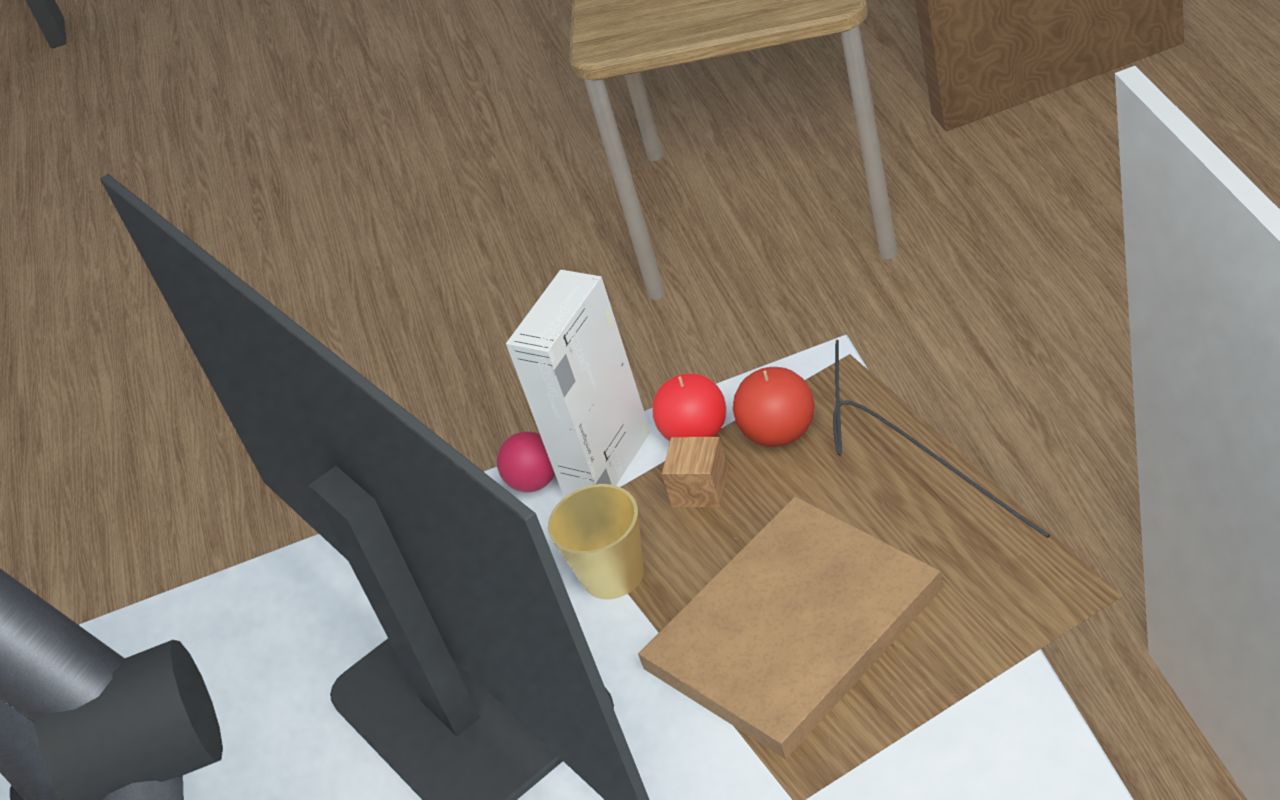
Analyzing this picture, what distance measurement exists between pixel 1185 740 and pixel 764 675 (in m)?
0.898

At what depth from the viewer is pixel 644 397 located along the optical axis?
2.770 m

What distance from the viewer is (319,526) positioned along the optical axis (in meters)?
1.558

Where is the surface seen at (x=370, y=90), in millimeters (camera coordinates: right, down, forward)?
(-537, -617, 3596)

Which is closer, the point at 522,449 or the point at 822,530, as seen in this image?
the point at 822,530

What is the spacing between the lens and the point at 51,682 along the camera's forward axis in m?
1.095

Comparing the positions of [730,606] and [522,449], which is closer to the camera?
[730,606]

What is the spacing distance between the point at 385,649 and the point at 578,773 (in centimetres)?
30.4

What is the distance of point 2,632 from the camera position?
109.3 centimetres

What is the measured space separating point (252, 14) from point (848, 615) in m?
2.857

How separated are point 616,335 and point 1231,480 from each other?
61.9 cm

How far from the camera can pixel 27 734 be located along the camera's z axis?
124.5 cm

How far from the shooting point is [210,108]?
3.688 m

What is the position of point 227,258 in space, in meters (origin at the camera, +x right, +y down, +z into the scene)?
(-0.753, -0.258, 3.292)

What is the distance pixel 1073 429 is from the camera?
8.275 ft

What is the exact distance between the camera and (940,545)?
1.524m

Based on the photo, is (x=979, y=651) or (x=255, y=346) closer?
(x=255, y=346)

